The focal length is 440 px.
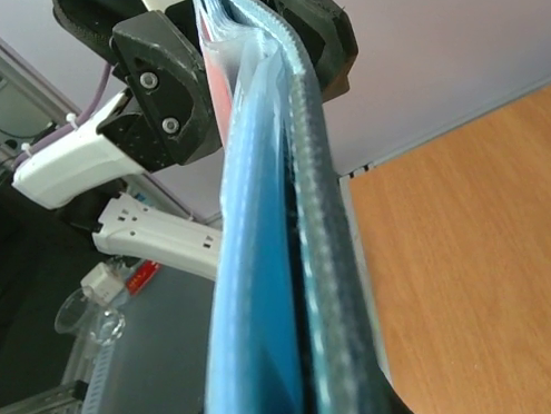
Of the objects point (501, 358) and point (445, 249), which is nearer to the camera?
point (501, 358)

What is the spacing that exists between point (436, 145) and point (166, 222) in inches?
17.40

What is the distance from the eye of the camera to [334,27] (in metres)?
0.145

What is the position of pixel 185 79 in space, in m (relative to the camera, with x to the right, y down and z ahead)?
(-0.030, -0.043, 0.147)

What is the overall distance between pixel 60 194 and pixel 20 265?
348.6cm

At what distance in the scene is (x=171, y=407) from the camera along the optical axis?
67.4 centimetres

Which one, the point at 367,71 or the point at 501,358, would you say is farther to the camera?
the point at 367,71

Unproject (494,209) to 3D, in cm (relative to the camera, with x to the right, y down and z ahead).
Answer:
(29.2, 0.4, 56.6)

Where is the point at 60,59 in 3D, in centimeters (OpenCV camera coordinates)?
(-32.6, -22.4, 66.7)

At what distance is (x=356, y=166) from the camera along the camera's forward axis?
2.730 ft

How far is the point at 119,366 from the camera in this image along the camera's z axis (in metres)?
0.798

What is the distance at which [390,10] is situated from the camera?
621 millimetres

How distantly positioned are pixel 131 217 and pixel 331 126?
1.313ft

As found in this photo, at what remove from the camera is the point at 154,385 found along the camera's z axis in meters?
0.722

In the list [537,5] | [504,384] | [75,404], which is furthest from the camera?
[75,404]

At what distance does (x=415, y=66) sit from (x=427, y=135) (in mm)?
135

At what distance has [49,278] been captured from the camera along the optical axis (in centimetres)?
303.6

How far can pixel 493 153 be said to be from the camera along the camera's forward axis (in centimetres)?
62.1

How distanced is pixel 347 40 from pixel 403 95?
0.624 meters

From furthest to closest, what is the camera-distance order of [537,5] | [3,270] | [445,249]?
[3,270] → [537,5] → [445,249]

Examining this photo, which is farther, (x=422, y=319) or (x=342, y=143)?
(x=342, y=143)

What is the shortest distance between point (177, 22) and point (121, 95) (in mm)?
201

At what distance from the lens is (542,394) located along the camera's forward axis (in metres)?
0.419
